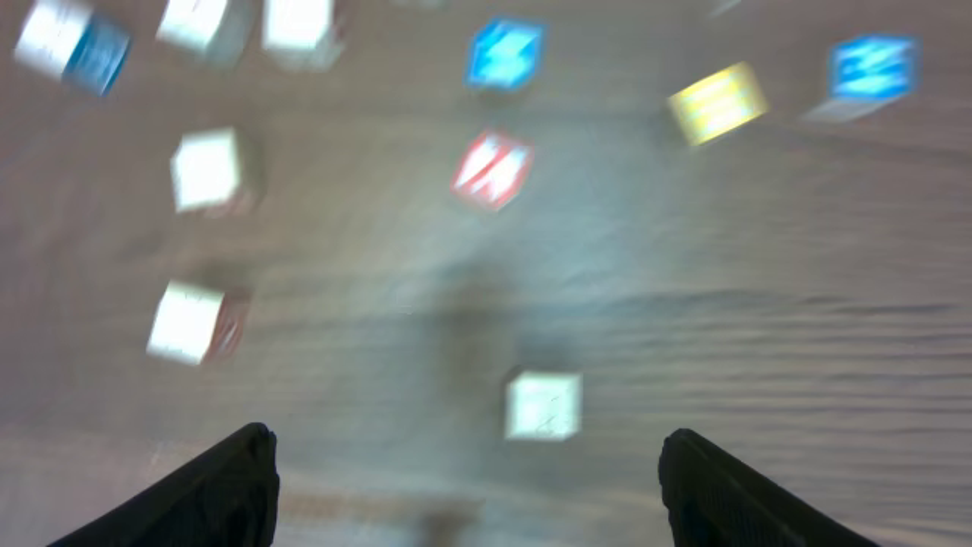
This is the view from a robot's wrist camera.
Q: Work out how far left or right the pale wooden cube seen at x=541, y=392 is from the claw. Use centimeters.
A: For the pale wooden cube seen at x=541, y=392: 2.9 centimeters to the right.
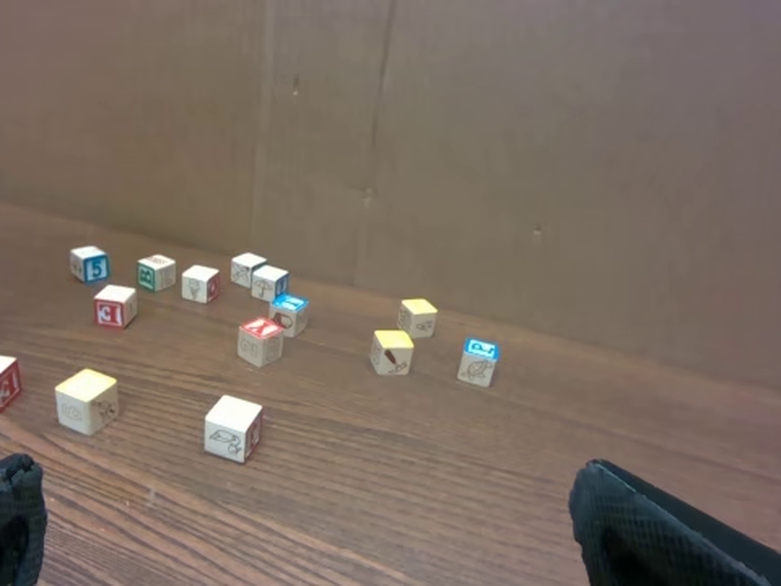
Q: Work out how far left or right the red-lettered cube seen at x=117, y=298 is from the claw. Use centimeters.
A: For the red-lettered cube seen at x=117, y=298: 19.3 centimeters to the left.
